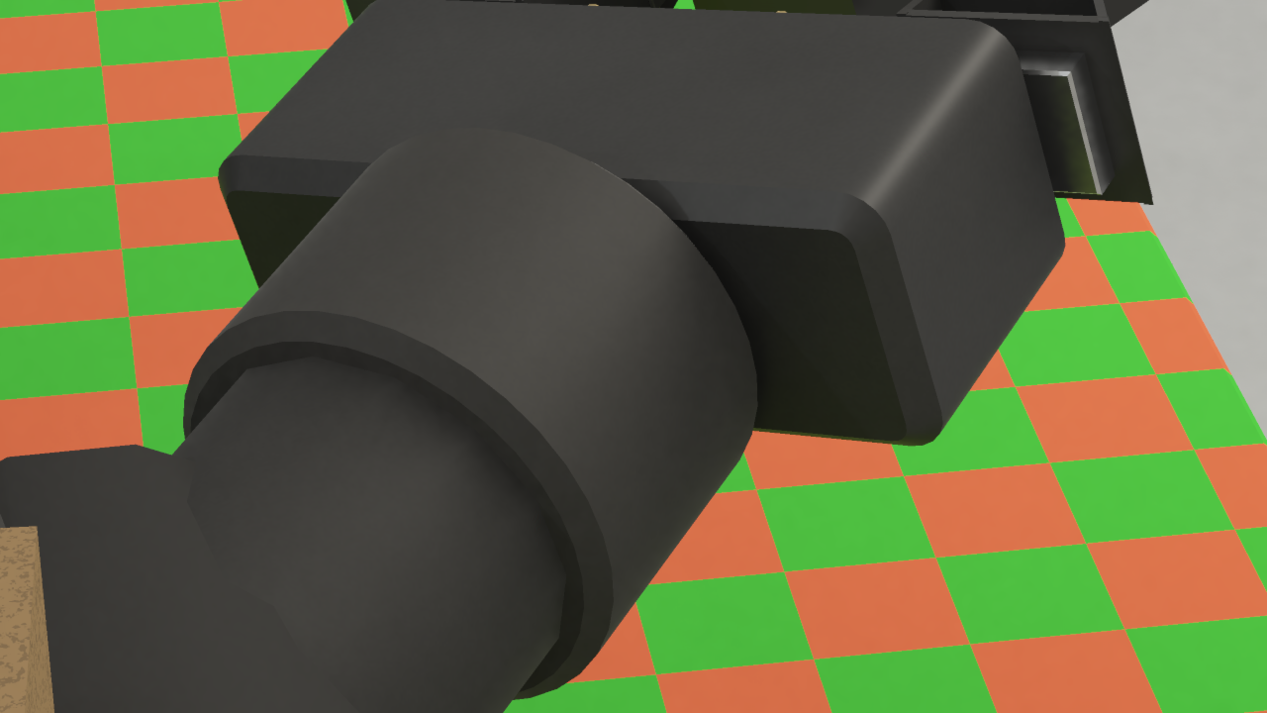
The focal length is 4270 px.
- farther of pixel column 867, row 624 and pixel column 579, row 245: pixel column 867, row 624
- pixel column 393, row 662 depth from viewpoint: 555 mm
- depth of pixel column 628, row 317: 592 mm
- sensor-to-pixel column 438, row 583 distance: 564 mm
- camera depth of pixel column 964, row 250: 613 mm
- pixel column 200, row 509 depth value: 560 mm
